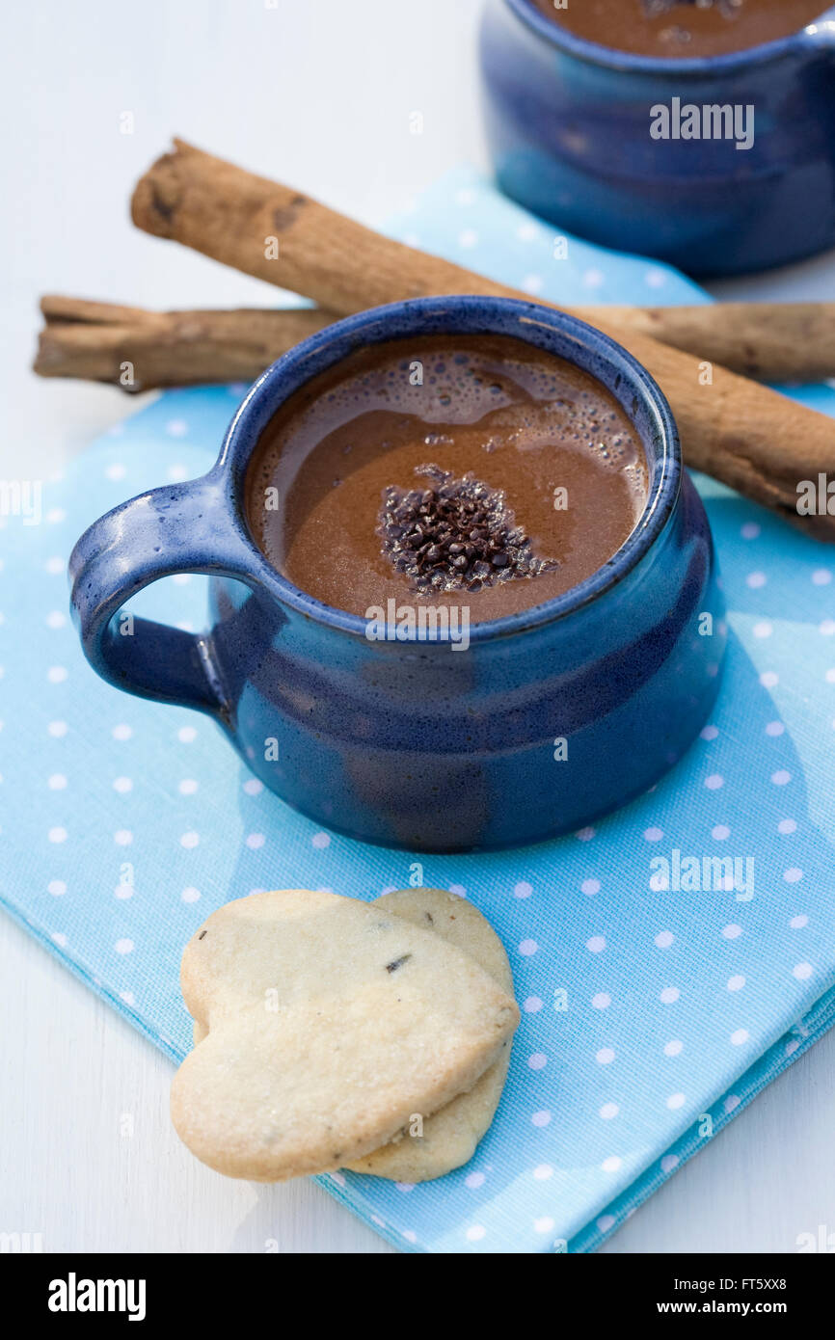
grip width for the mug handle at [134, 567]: 33 mm.
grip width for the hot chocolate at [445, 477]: 76 mm.
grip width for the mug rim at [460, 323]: 85 mm.
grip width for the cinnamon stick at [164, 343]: 15 mm.
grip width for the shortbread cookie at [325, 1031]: 59 mm.
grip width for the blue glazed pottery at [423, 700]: 119 mm.
